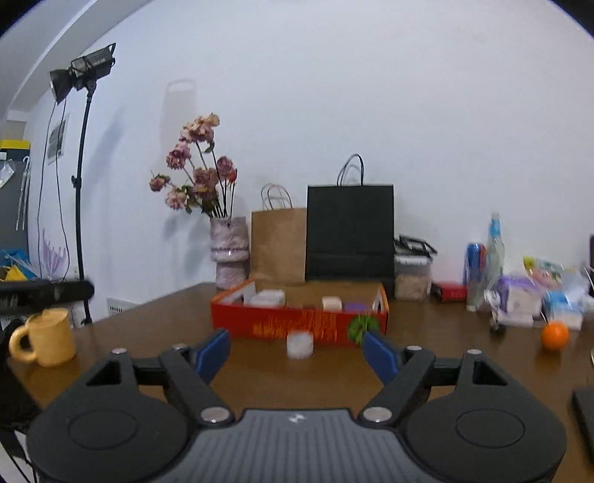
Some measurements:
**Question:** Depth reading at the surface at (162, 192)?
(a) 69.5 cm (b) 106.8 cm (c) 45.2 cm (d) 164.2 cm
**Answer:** (b) 106.8 cm

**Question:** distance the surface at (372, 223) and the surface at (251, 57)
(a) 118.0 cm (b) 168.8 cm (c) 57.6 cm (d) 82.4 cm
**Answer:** (d) 82.4 cm

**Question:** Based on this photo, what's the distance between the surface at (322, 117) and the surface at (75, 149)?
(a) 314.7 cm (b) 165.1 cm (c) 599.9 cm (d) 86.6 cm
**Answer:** (b) 165.1 cm

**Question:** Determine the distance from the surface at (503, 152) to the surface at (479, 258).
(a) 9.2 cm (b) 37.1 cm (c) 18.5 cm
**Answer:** (b) 37.1 cm

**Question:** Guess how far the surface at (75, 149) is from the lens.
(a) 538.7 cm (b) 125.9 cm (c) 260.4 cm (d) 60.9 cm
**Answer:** (b) 125.9 cm

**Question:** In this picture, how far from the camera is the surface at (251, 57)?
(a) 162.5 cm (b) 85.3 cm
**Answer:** (b) 85.3 cm

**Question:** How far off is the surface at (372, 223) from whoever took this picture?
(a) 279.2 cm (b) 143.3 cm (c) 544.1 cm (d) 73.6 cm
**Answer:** (d) 73.6 cm

